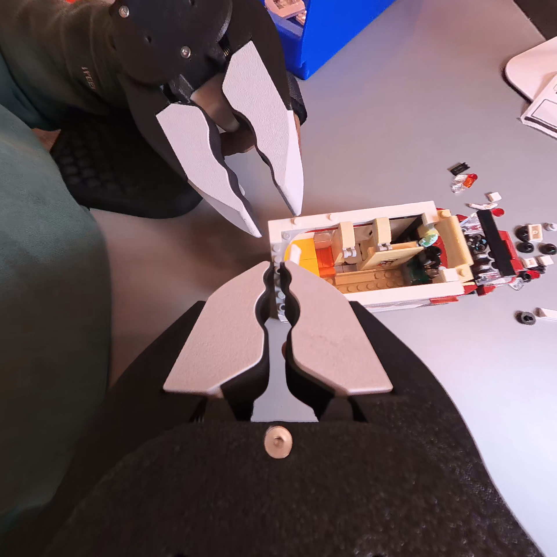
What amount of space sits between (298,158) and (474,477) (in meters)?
0.145

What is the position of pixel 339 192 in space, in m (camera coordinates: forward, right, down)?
(0.240, 0.062, -0.088)

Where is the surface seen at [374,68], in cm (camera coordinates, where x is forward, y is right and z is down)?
(28.2, 11.6, -25.3)

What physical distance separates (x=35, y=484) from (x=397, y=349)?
0.780 ft

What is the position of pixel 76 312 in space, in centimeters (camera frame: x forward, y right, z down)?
(18.9, -16.3, 2.7)

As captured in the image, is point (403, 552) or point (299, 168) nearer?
point (403, 552)

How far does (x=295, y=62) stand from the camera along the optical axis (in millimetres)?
254

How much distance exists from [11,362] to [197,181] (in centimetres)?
15.9

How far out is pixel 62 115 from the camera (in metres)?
0.265

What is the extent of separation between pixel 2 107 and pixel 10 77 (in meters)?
0.067

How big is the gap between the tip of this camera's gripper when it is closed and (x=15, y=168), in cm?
21.9

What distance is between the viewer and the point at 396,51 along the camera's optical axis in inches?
11.31

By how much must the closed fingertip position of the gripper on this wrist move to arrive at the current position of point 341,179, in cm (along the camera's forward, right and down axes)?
(10.0, 6.6, -9.5)

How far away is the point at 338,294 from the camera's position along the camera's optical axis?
3.91 inches

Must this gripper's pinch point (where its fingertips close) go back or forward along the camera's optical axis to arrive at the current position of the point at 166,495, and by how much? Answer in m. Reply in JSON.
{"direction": "back", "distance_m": 0.102}

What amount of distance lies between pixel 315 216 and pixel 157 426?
14.0 centimetres

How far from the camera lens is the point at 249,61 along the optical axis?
5.01 inches

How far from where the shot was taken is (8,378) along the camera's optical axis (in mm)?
140

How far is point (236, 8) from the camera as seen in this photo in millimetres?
124

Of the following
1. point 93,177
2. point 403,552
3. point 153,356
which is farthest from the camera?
point 93,177

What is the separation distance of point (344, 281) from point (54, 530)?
6.98 inches

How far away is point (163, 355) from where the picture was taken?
73mm

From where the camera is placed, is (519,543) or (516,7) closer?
(519,543)

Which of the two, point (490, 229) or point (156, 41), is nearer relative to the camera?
point (156, 41)

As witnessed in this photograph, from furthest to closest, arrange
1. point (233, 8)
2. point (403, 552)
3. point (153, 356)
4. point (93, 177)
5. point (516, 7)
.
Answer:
point (516, 7), point (93, 177), point (233, 8), point (153, 356), point (403, 552)

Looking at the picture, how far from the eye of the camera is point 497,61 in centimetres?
27.4

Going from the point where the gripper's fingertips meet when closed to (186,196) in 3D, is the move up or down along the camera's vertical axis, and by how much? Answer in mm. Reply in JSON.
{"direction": "up", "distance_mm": 73}
